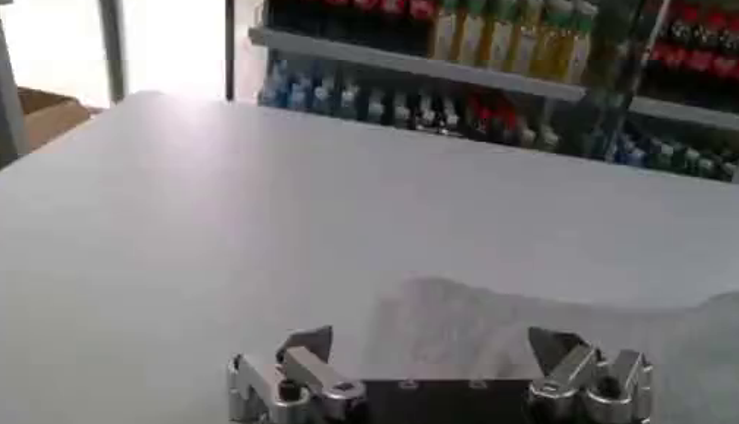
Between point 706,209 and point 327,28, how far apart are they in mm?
1007

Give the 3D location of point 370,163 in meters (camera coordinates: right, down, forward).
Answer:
(0.002, -0.047, 0.472)

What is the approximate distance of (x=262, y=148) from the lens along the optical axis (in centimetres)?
46.7

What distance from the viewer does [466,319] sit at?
291 mm

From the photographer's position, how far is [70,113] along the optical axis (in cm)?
189.1

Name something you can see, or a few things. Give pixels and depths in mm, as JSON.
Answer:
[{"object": "grey T-shirt", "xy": [697, 367], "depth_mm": 267}]

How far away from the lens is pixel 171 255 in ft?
1.016

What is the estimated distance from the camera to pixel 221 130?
0.490 metres

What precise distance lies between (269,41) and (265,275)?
3.516ft

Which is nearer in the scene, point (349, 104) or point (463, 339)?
point (463, 339)

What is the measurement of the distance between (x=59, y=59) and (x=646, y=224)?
7.388ft

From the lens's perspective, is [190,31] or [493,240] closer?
[493,240]

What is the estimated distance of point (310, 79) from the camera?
145.4 cm

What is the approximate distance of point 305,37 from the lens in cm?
123.1

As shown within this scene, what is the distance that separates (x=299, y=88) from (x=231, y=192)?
1.020m

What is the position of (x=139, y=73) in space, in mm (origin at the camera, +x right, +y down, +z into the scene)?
(-909, -549, 1990)

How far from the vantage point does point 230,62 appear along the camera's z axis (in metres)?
1.207

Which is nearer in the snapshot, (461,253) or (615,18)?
(461,253)
